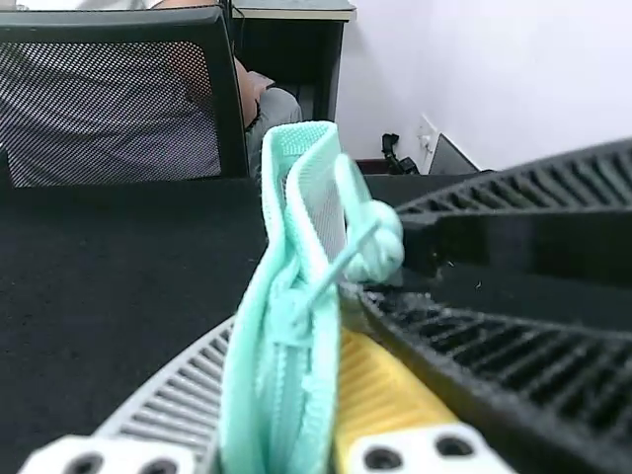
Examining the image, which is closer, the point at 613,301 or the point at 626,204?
the point at 626,204

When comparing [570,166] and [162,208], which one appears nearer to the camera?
[570,166]

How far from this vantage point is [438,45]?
53.16 inches

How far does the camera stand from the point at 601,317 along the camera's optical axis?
36.9cm

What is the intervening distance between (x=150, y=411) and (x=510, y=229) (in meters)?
0.08

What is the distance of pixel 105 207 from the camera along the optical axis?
43.5 centimetres

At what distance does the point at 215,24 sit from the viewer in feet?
1.64

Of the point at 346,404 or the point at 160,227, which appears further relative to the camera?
the point at 160,227

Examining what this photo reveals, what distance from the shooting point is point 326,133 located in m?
0.15

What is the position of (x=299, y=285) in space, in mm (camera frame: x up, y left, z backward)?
(-12, 1, -96)

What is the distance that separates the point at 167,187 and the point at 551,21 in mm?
855

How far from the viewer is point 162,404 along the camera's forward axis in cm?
8.3

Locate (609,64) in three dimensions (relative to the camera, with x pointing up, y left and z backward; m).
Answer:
(0.283, -0.517, -0.761)

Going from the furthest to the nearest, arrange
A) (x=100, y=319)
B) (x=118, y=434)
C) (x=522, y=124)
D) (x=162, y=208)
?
(x=522, y=124) > (x=162, y=208) > (x=100, y=319) > (x=118, y=434)

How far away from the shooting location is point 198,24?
19.56 inches

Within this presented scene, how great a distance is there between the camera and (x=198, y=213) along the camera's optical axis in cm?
43.7

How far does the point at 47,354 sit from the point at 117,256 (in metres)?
0.10

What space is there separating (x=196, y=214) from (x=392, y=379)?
373 millimetres

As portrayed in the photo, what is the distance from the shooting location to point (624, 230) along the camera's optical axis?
0.08 metres

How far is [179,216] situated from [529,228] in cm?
38.3

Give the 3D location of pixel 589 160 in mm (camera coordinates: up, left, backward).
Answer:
(14, -55, -88)

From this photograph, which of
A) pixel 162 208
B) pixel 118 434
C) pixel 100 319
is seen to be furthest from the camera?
pixel 162 208

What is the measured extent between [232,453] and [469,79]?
1301mm
